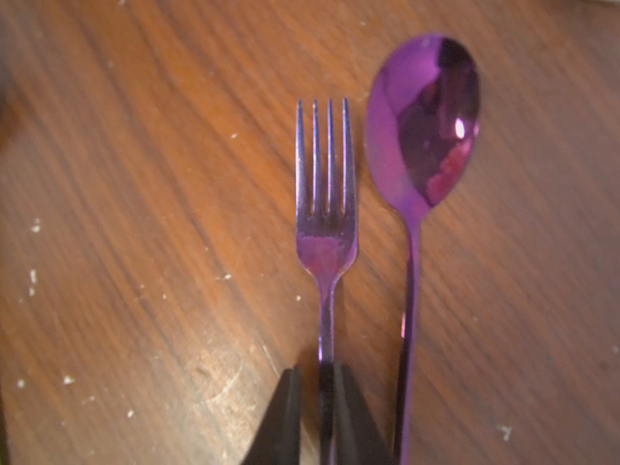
Can you tell how far point (353, 159) is from the camera? 0.103 meters.
Would you say point (138, 73) sits under 0.049 meters away from the camera? No.
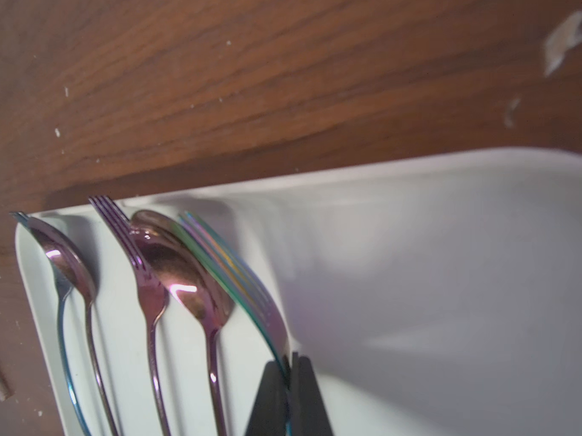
Can you tell how far point (118, 191) is from the camera? 0.145 meters.
Would you say point (541, 249) sits under 0.1 meters away from the camera? Yes.
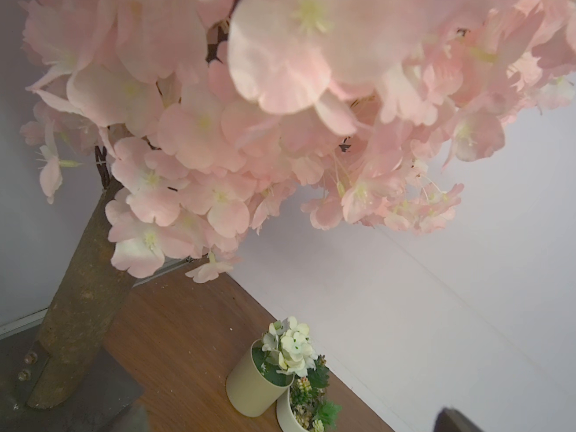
Can you tell how far point (162, 213) is from the camera? 0.144 meters.
Would you say point (397, 225) sits under 0.7 meters away from the camera? Yes.
